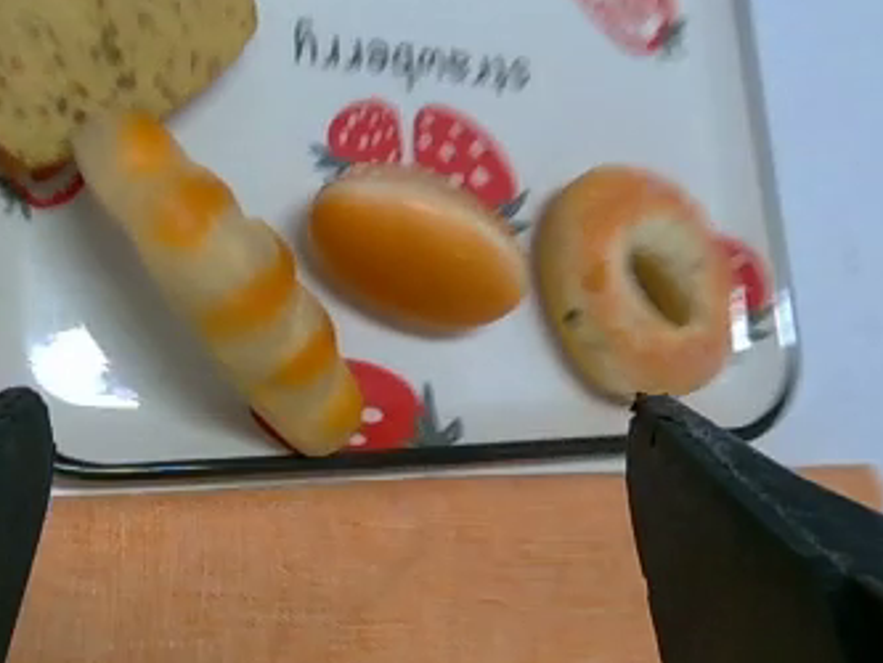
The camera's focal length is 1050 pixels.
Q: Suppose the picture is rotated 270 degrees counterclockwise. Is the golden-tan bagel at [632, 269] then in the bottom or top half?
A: bottom
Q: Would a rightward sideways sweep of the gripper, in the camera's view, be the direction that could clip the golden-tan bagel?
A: yes
